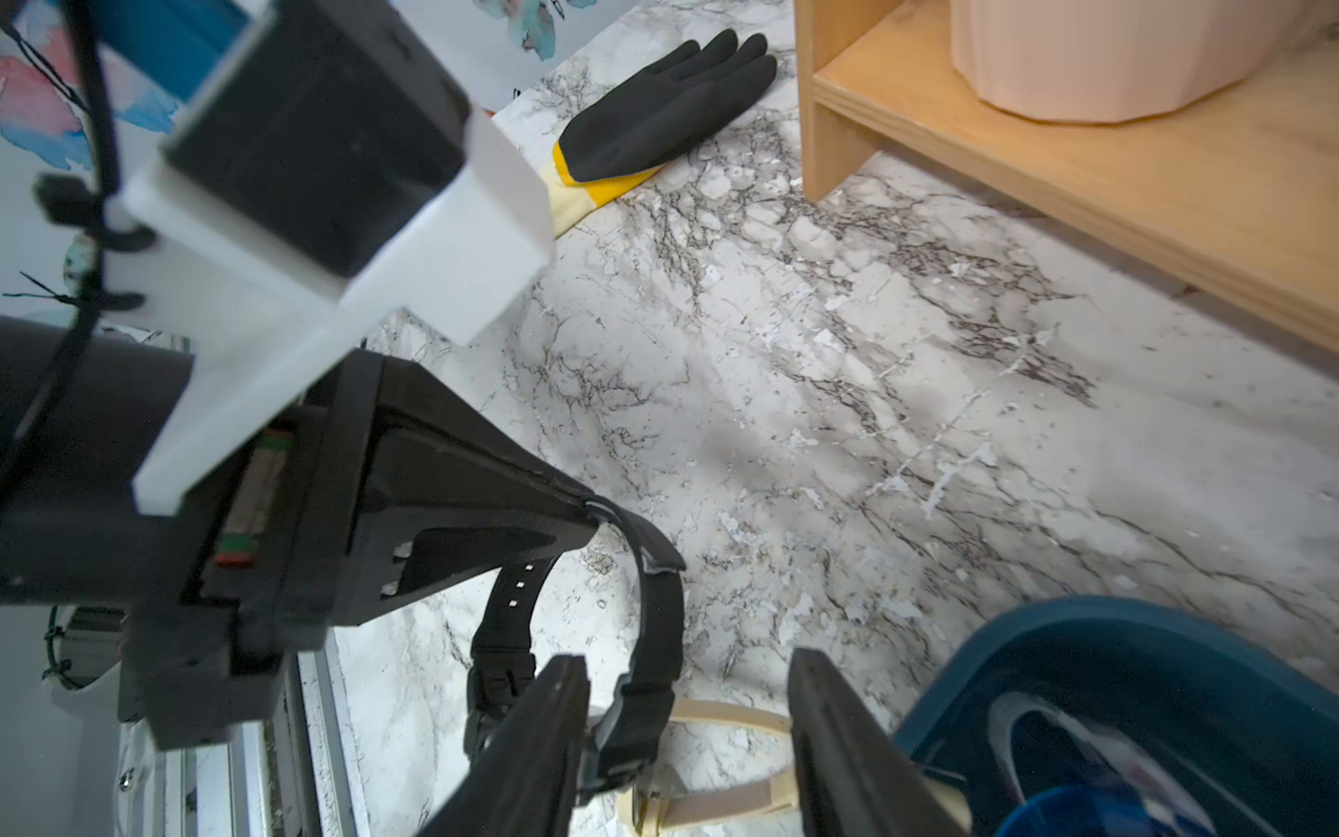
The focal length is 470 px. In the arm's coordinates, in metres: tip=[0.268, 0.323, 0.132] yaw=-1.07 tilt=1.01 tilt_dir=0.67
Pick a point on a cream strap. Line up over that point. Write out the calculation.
Cream strap: at (644, 806)
Where the gripper would land: (751, 697)
Error right in the picture ≈ -0.043 m
Error up in the picture ≈ -0.036 m
Picture right, in the arm's axes = (cos(yaw), sin(yaw)) = (cos(-1.07), sin(-1.07)) = (0.480, -0.877)
Picture up, in the arm's axes = (-sin(yaw), cos(yaw)) = (0.877, 0.480)
Move = error right × picture right + error up × picture up = -0.043 × (0.480, -0.877) + (-0.036) × (0.877, 0.480) = (-0.052, 0.020) m
Goal = tip + move = (0.268, 0.323) + (-0.052, 0.020) = (0.216, 0.343) m
Length of the move = √((-0.052)² + 0.020²) = 0.056 m
Lined up already (within 0.02 m)? 0.056 ≥ 0.02, so no
